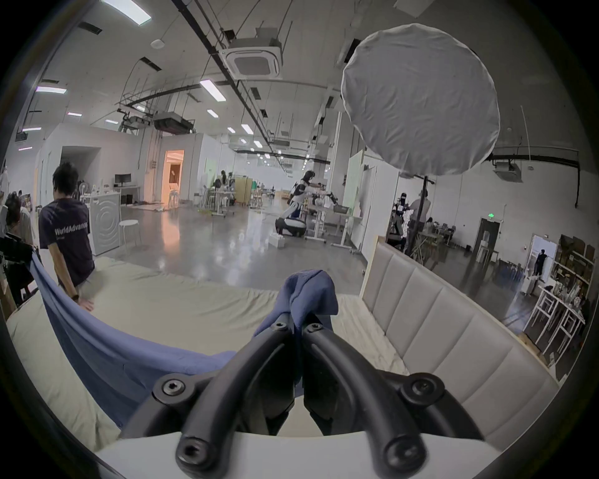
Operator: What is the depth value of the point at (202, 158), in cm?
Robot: Close to 577.6 cm.
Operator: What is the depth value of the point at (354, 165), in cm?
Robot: Close to 384.3 cm.
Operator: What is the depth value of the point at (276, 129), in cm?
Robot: Close to 681.4 cm.
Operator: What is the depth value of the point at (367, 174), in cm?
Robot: Close to 353.2 cm.
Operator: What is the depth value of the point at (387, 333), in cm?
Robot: Close to 66.0 cm.
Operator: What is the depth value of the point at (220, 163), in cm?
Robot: Close to 647.6 cm.
